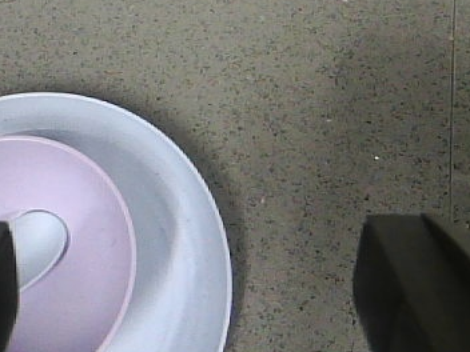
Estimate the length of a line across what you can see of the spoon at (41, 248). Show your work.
Physical span ≈ 3.7 cm
Endpoints: (35, 209), (45, 273)
Span in the image = sqrt((45 - 35)^2 + (273 - 209)^2) = 65 px
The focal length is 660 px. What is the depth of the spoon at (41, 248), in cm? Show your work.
Depth = focal length * physical span / span in the image = 660 * 3.7 / 65 = 37.6 cm
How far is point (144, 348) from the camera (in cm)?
35.5
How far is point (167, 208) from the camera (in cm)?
38.4
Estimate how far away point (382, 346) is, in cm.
10.2
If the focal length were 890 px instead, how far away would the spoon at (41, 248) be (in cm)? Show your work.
Depth = focal length * physical span / span in the image = 890 * 3.7 / 65 = 50.7 cm
